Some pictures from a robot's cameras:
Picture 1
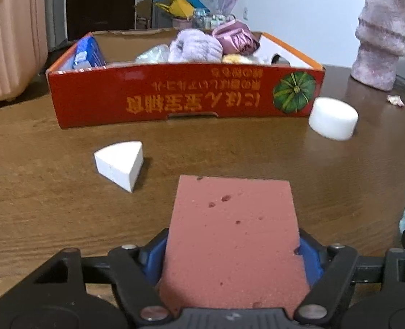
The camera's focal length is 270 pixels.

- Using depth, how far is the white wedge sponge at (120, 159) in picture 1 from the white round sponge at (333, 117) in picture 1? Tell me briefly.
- My estimate is 23.5 cm.
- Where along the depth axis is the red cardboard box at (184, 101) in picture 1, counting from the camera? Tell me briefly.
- The camera is 29.6 cm from the red cardboard box at (184, 101) in picture 1.
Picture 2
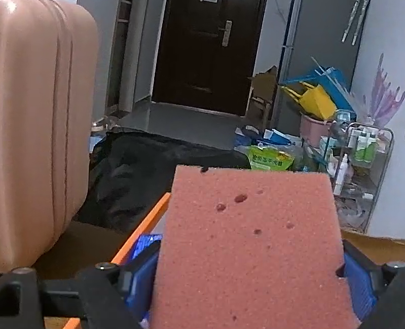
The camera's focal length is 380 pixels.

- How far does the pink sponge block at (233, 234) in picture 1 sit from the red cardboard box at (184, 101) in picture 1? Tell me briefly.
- Roughly 19.7 cm in a straight line.
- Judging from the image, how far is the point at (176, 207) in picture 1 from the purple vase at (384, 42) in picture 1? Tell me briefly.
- Roughly 54.3 cm.
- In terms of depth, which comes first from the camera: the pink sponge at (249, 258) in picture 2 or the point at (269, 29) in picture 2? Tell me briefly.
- The pink sponge at (249, 258) in picture 2 is closest.
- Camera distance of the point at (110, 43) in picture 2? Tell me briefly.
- Roughly 309.0 cm from the viewpoint.
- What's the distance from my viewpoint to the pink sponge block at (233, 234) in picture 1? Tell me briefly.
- Estimated at 13.2 cm.
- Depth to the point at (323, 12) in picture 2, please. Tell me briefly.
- The camera is 249.5 cm from the point at (323, 12) in picture 2.
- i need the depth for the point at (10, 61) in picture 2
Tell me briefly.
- 22.5 cm.
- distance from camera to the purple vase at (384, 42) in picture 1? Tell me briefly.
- The camera is 41.9 cm from the purple vase at (384, 42) in picture 1.
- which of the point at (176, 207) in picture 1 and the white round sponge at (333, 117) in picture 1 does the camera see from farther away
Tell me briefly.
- That's the white round sponge at (333, 117) in picture 1.
